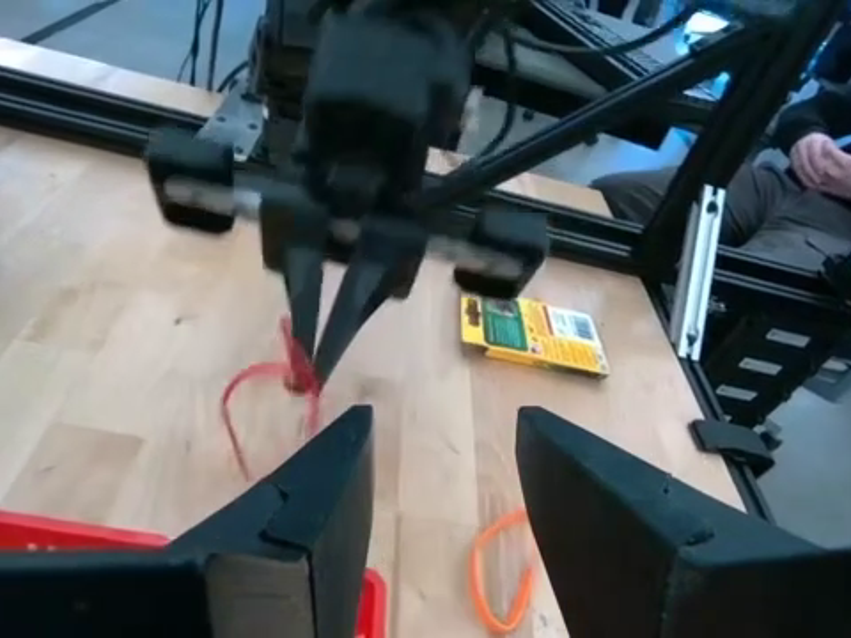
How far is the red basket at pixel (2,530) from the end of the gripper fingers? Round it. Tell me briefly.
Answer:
My estimate: 18cm.
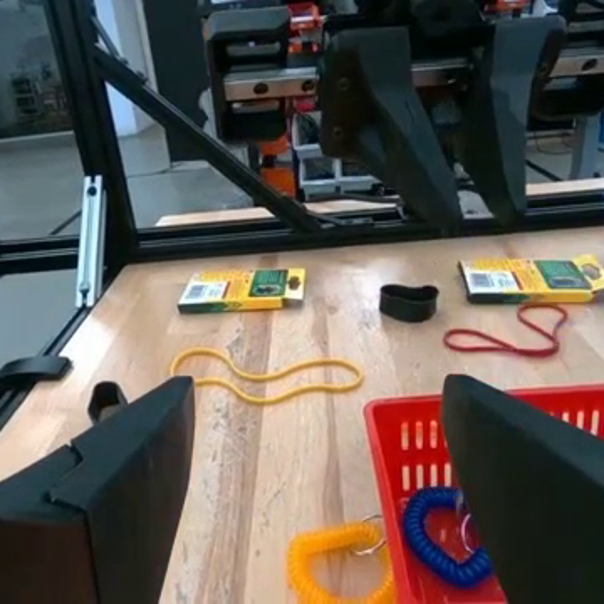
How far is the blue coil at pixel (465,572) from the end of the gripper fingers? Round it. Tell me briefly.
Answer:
My estimate: 17cm.
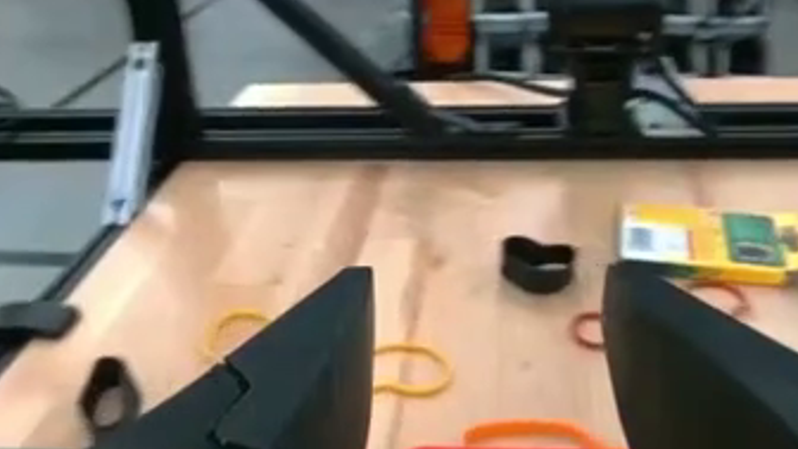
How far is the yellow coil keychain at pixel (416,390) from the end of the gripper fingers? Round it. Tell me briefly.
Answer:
My estimate: 31cm.
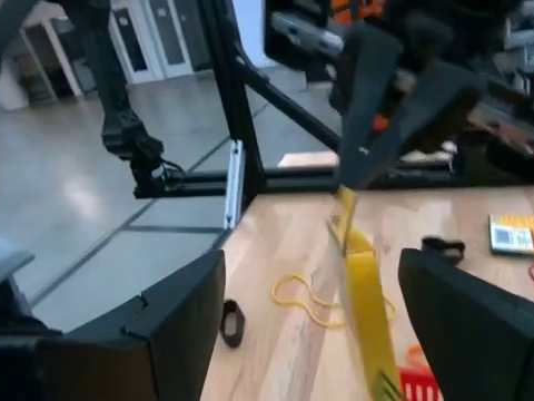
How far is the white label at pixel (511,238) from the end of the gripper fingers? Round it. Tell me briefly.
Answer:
My estimate: 40cm.
